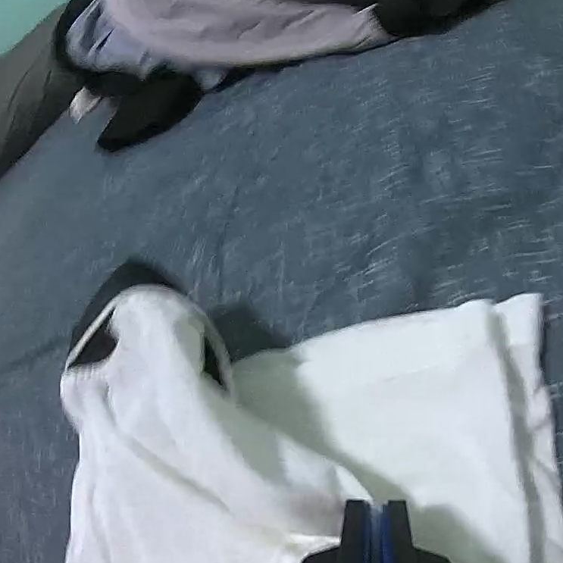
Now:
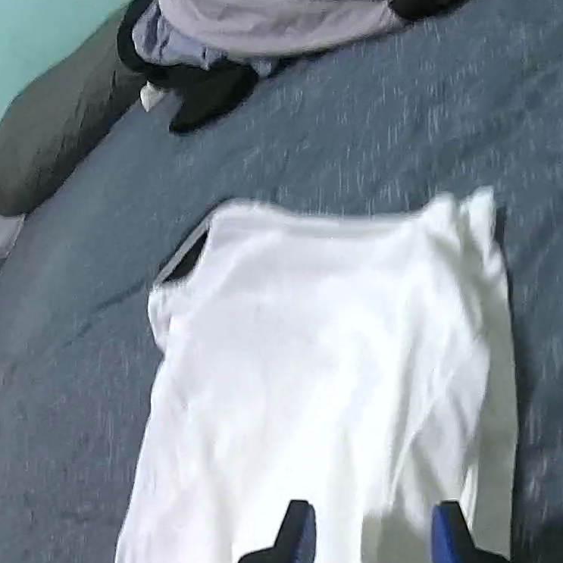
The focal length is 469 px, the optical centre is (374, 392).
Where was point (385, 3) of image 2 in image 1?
[366, 12]
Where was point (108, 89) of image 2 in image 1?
[41, 91]
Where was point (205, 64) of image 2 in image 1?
[143, 71]
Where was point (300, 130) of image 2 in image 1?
[253, 162]
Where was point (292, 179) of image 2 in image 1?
[244, 229]
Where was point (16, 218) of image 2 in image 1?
out of view
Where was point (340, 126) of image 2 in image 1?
[307, 161]
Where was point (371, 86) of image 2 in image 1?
[347, 112]
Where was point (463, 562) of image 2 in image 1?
on the gripper
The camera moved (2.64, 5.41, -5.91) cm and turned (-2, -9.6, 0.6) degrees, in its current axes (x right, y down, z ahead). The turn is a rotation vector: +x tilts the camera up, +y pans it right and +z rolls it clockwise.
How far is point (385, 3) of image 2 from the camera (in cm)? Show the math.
Same point in image 1: (366, 12)
Lens distortion: too large to triangulate
Depth by eye: about 33.3 cm
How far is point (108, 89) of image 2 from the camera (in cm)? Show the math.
Same point in image 1: (41, 91)
Lens distortion: too large to triangulate
Depth by eye: about 67.5 cm
